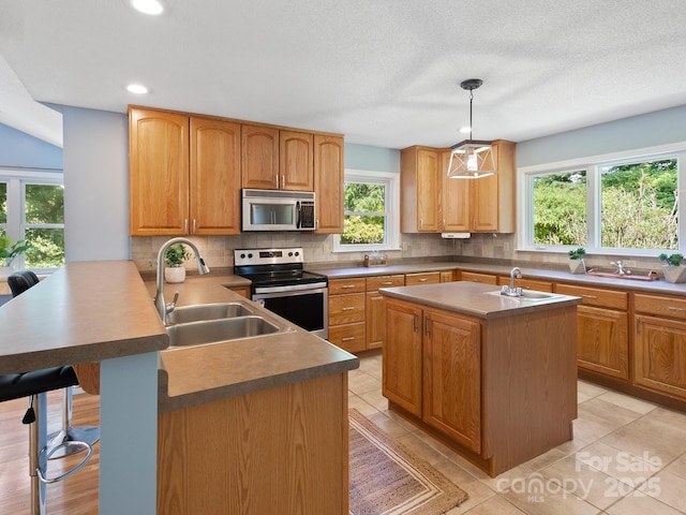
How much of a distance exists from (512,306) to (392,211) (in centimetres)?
301

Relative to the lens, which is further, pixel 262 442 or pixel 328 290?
pixel 328 290

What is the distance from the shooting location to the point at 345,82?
8.96ft

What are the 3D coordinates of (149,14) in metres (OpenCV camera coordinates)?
(-0.94, -1.18, 1.88)

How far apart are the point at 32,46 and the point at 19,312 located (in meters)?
1.96

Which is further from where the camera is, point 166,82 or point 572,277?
point 572,277

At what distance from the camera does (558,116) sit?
3.55 meters

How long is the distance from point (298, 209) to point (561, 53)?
249 cm

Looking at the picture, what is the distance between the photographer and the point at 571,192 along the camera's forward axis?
4.23m

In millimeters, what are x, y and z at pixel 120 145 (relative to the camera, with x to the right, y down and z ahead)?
(-1941, -978, 3363)

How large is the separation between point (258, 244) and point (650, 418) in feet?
11.7

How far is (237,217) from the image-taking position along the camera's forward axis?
3629 mm

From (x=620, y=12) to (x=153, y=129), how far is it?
128 inches

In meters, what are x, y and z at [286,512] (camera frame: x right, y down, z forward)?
(-0.16, 0.72, 1.08)

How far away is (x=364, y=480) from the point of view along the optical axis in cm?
205

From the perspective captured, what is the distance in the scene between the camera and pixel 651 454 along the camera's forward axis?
2268 mm

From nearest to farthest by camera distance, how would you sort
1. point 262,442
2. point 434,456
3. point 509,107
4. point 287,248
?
point 262,442, point 434,456, point 509,107, point 287,248

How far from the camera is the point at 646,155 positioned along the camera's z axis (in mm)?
3527

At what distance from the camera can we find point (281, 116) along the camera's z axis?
3504mm

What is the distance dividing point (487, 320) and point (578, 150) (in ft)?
9.90

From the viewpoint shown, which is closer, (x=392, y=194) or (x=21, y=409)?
(x=21, y=409)

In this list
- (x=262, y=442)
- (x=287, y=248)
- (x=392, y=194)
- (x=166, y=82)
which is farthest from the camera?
(x=392, y=194)

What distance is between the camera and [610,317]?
10.4 ft
